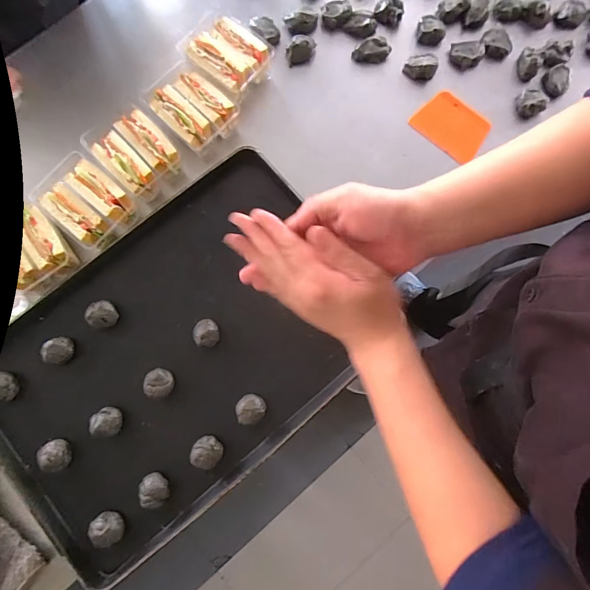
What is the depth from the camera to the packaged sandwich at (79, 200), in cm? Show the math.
Opposite edges: (59, 164), (123, 229)
Actual size across the view ≈ 14.6 cm
Size in the image = √((123 - 59)² + (229 - 164)²) = 91 px
Focal length ≈ 380 px
Depth = focal length · actual size / size in the image = 380 · 14.6 / 91 = 61.0 cm
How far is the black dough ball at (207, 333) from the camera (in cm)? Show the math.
Opposite edges: (206, 318), (206, 347)
Actual size across the view ≈ 4.5 cm
Size in the image = 347 - 318 = 29 px
Depth = focal length · actual size / size in the image = 380 · 4.5 / 29 = 59.0 cm
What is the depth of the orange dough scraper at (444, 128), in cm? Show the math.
Opposite edges: (419, 108), (477, 153)
Actual size across the view ≈ 13.0 cm
Size in the image = √((477 - 419)² + (153 - 108)²) = 73 px
Depth = focal length · actual size / size in the image = 380 · 13.0 / 73 = 67.7 cm
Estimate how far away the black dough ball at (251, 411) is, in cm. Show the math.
Opposite edges: (251, 393), (251, 425)
Actual size across the view ≈ 4.9 cm
Size in the image = 425 - 393 = 32 px
Depth = focal length · actual size / size in the image = 380 · 4.9 / 32 = 58.2 cm
